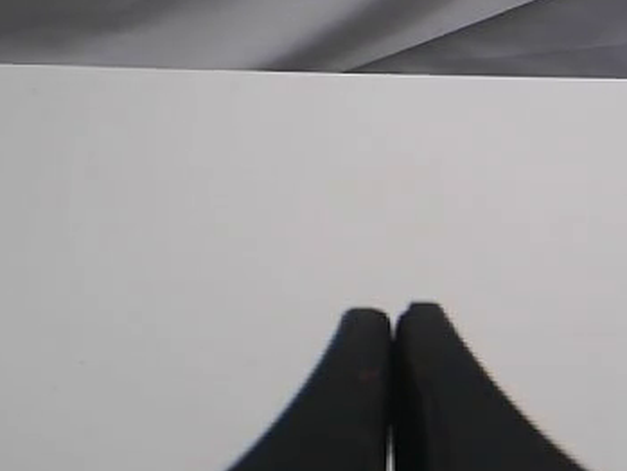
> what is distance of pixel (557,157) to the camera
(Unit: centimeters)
roughly 52.4 cm
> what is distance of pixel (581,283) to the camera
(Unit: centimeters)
roughly 42.2 cm
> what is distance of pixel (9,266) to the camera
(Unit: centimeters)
roughly 49.0 cm
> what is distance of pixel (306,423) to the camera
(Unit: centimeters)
roughly 8.6 cm
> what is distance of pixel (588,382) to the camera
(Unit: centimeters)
roughly 36.6 cm
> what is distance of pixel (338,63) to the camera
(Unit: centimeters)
roughly 123.5 cm
